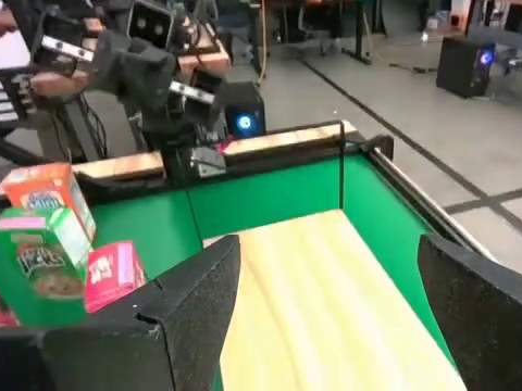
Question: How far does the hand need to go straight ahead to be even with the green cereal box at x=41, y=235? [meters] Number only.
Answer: 0.254

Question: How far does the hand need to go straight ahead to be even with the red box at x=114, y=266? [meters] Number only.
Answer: 0.182

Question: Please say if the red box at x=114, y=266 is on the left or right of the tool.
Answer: left

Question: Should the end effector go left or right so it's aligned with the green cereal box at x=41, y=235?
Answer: left

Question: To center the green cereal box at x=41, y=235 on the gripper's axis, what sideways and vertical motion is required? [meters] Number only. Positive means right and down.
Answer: -0.302, 0.122

